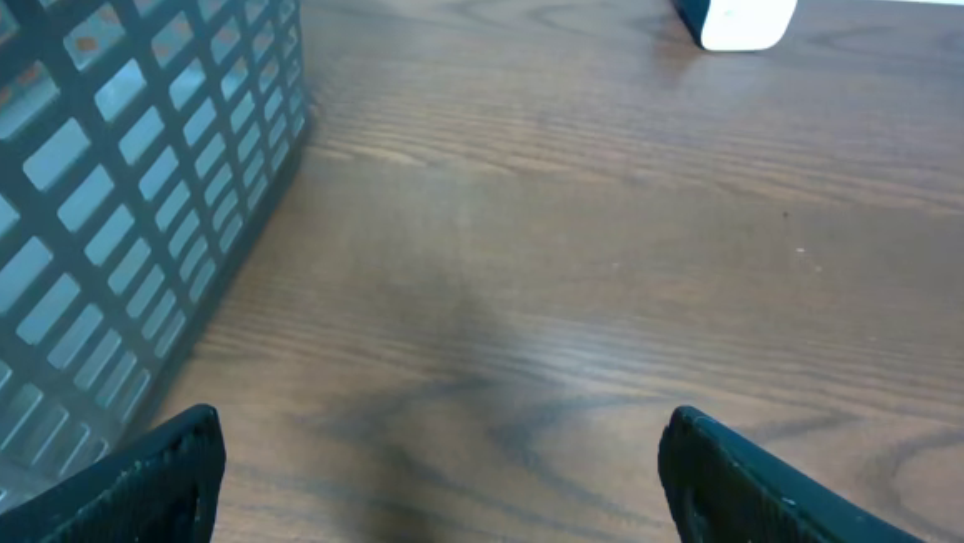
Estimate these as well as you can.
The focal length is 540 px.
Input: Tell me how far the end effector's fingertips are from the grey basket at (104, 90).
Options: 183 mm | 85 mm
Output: 183 mm
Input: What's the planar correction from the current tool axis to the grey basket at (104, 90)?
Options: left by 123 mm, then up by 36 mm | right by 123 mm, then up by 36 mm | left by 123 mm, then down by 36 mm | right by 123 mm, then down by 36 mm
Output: left by 123 mm, then up by 36 mm
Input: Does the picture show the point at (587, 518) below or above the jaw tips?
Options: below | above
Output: below
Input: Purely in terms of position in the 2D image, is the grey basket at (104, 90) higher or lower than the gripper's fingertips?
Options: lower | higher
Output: higher
